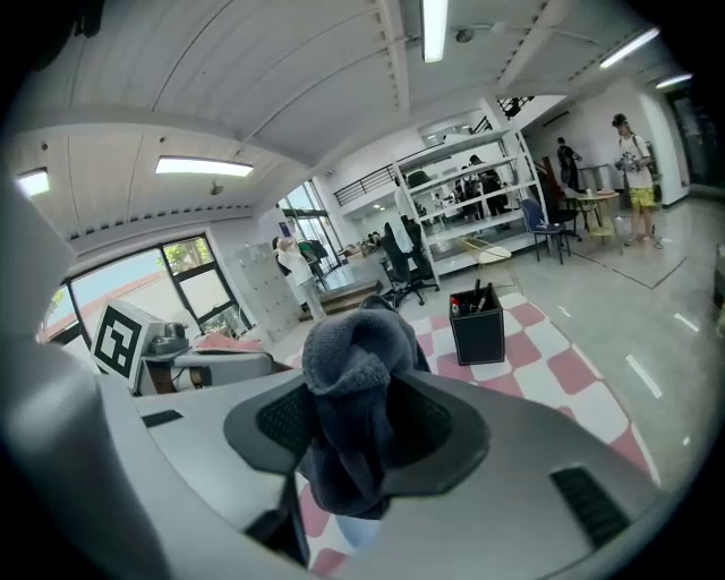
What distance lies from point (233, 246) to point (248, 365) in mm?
3918

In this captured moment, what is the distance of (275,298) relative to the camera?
125.69 inches

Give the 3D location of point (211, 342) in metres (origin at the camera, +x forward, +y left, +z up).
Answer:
(1.684, 1.841, -0.714)

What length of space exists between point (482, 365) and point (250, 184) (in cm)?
397.4

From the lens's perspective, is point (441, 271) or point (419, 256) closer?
point (419, 256)

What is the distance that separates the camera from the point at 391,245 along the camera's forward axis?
1.955m

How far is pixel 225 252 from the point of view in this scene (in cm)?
286.1

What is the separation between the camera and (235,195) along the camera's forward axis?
9.024ft

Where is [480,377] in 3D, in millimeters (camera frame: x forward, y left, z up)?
(245, -217, -165)

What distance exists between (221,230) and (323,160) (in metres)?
2.464

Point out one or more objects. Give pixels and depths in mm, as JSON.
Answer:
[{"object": "cloth", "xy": [354, 381], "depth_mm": 69}]

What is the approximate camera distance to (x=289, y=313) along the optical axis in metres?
3.390

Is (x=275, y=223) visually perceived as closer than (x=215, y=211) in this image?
No

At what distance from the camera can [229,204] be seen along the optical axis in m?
2.929

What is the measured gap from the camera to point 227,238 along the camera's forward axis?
293.3cm

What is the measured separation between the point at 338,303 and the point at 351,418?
3.285 meters

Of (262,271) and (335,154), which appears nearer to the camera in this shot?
(335,154)

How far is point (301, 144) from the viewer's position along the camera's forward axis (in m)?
2.262
